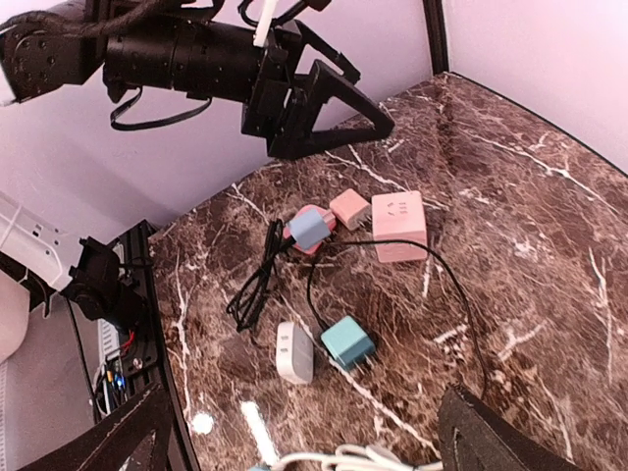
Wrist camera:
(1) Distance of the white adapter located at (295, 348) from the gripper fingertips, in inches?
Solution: 9.0 in
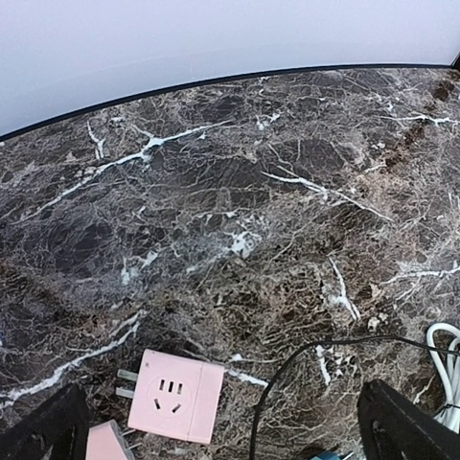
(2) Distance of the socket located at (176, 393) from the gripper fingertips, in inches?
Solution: 5.2 in
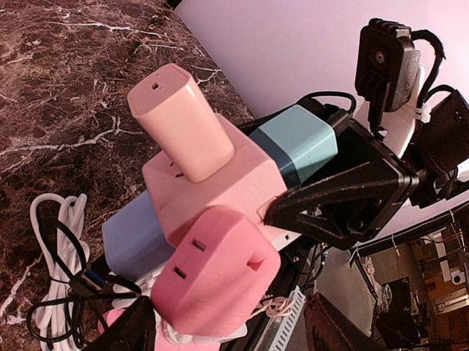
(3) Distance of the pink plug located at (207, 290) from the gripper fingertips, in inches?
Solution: 0.6 in
